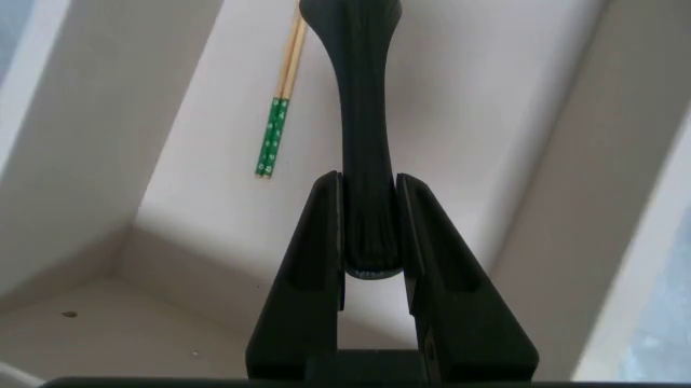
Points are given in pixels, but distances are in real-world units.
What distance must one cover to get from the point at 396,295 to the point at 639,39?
0.28 metres

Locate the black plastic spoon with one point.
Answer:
[362, 97]

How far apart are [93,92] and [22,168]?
0.06 m

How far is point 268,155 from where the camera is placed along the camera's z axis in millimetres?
339

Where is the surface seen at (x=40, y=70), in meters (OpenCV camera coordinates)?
(-0.168, -0.069, 0.193)

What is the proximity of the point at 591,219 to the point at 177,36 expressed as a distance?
1.105 feet

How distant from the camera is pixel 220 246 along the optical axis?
346mm

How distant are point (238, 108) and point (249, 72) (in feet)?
0.12

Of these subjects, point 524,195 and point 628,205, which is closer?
point 628,205

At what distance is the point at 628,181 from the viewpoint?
8.19 inches

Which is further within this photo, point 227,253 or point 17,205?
point 227,253

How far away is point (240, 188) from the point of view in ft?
1.13

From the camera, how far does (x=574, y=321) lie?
0.20 m

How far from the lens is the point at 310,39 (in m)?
0.33

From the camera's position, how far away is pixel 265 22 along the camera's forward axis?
0.33m

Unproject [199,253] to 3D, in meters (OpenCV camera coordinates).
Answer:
(-0.142, 0.058, 0.344)

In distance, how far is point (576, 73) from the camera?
31.0 centimetres
